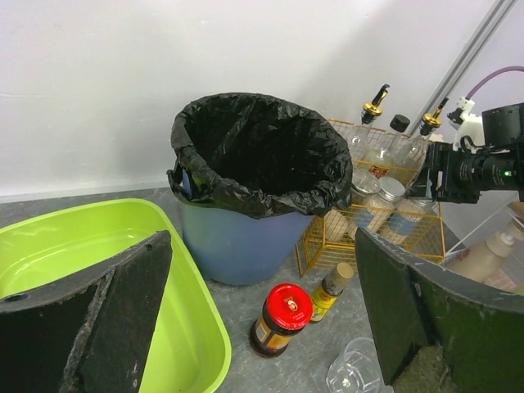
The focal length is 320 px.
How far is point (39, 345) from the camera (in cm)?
6.4
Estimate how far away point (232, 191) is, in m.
0.369
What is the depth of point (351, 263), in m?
0.690
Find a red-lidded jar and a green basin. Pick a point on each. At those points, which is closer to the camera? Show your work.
Red-lidded jar: pixel (288, 309), depth ≈ 43.9 cm
Green basin: pixel (46, 247), depth ≈ 52.9 cm
Comparison: 43.9 < 52.9
Closer: red-lidded jar
